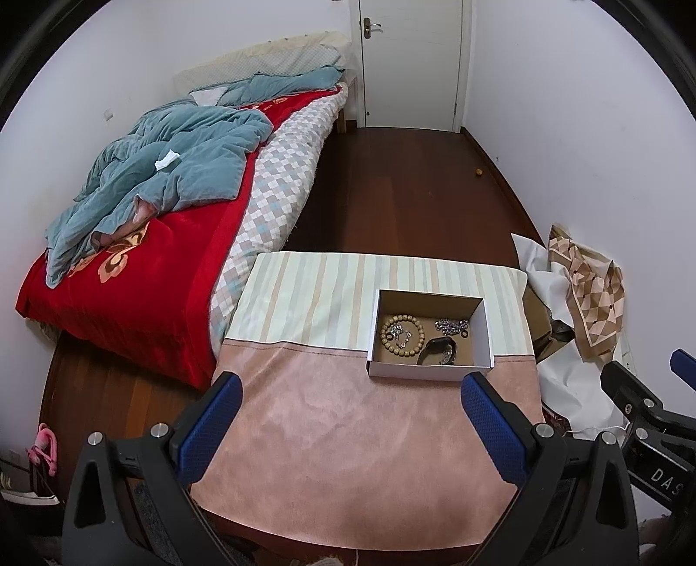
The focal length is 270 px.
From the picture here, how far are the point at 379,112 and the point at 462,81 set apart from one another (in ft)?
2.525

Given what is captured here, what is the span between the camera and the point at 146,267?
1.553 ft

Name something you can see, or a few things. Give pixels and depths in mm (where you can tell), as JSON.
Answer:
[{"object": "silver chain", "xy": [453, 325]}, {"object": "bed", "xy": [131, 270], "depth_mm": 480}, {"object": "wooden bead bracelet", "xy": [419, 338]}, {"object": "black band", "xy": [437, 351]}, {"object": "cloth-covered table", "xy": [348, 436], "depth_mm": 342}, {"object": "small open cardboard box", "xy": [486, 333], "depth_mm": 350}]

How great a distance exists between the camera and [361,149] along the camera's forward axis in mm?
1694

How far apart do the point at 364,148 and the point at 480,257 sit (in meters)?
1.175

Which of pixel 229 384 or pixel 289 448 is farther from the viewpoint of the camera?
pixel 289 448

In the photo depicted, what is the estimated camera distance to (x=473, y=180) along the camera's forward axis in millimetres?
1444

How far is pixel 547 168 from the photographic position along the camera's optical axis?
868mm

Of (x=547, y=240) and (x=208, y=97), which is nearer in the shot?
(x=547, y=240)

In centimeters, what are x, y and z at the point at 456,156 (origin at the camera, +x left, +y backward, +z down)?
(-76.4, -162.8, -100.3)

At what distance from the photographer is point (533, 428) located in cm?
6.5

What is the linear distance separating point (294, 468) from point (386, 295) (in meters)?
0.294

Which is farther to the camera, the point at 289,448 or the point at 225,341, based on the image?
the point at 225,341

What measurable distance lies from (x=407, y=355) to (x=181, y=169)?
745 millimetres

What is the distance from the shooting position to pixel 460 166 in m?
1.548

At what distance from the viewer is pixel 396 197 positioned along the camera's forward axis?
4.399 ft

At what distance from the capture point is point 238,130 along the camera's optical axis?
68.9 cm

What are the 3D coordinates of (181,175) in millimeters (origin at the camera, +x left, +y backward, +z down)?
(466, -576, -333)
